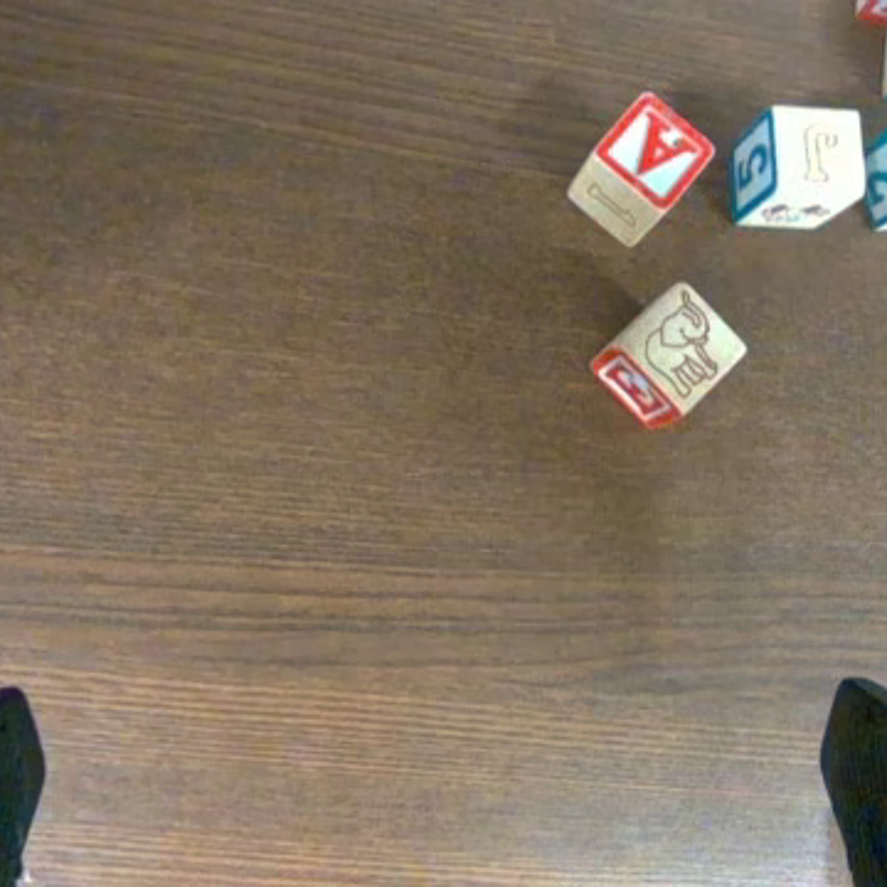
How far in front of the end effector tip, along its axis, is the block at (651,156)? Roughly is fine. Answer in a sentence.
That'd be 194 millimeters.
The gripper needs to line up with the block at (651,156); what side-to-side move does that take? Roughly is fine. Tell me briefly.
Close to 67 millimeters right.
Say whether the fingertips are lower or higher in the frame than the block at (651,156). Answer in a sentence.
In the frame, the fingertips appear lower than the block at (651,156).
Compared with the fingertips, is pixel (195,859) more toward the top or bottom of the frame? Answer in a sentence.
Pixel (195,859) is closer to the bottom edge than the fingertips.
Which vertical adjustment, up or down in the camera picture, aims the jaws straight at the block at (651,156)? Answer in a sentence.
That's a move up.
